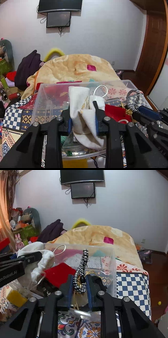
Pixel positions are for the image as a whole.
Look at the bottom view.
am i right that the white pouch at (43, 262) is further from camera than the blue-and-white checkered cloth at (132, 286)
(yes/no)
No.
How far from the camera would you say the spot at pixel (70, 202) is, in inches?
50.0 in.
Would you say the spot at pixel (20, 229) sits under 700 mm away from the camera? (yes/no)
No.
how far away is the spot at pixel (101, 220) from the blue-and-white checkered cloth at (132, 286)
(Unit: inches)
54.3 in.
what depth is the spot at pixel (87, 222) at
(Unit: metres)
1.422 m.
